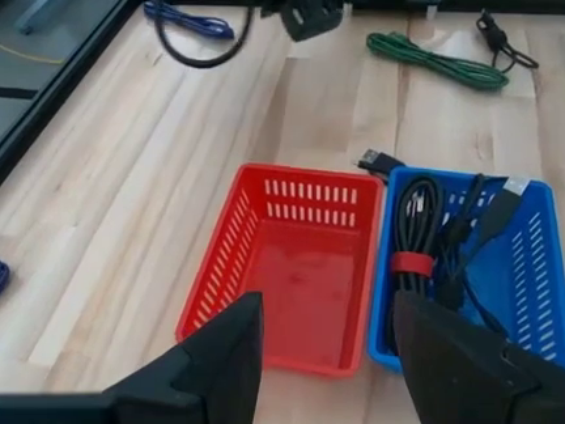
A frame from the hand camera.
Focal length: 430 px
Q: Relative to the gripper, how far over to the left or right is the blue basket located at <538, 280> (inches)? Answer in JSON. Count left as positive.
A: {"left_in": -6.1}
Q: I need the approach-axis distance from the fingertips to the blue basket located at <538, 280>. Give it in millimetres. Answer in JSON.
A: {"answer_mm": 162}
